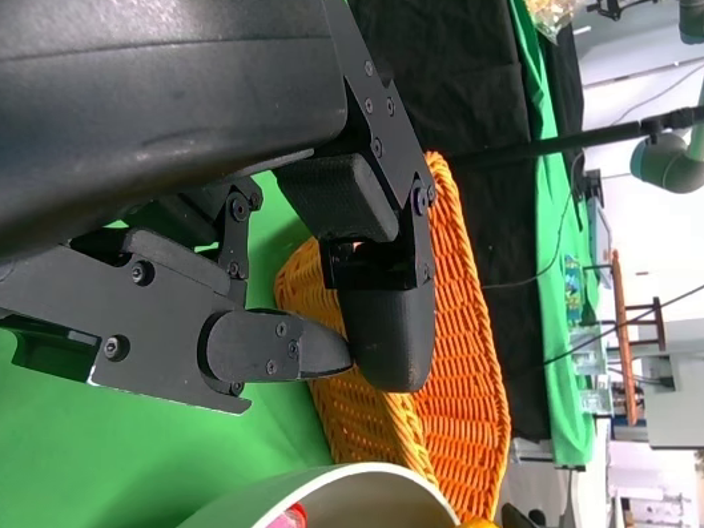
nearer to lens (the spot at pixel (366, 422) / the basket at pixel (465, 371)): The spot at pixel (366, 422)
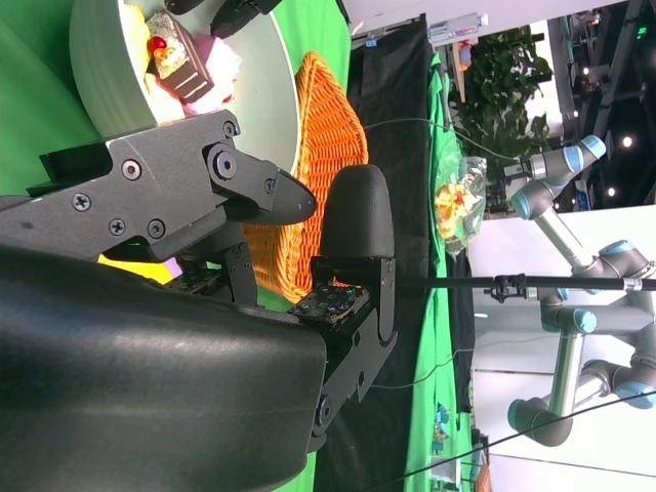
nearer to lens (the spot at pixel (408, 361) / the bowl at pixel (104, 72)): The bowl at pixel (104, 72)
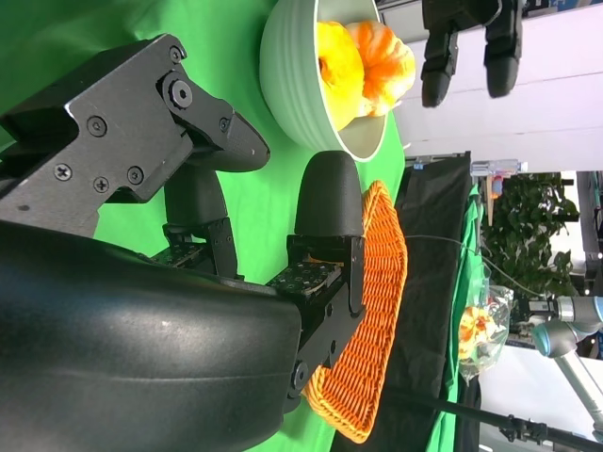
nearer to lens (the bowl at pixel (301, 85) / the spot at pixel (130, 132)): The spot at pixel (130, 132)
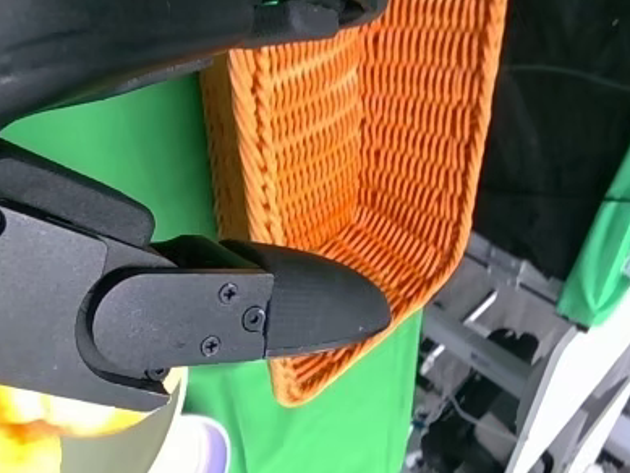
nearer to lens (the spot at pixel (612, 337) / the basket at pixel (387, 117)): The basket at pixel (387, 117)
